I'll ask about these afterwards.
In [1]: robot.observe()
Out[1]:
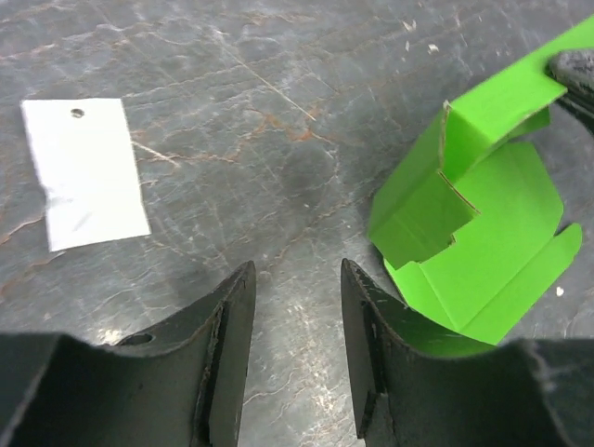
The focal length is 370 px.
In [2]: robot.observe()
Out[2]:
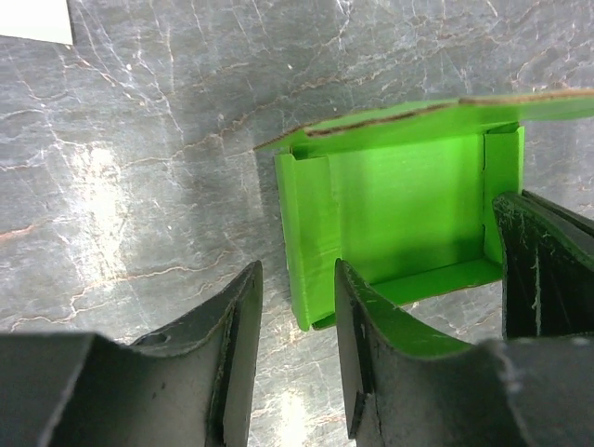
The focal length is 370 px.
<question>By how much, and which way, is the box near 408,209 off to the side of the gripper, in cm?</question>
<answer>6.1 right</answer>
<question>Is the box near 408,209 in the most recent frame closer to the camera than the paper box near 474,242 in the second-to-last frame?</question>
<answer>yes</answer>
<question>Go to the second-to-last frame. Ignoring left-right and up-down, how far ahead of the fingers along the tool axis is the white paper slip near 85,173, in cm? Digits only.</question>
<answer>5.8</answer>
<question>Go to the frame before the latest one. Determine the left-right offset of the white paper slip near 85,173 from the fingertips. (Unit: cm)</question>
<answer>10.8 left</answer>
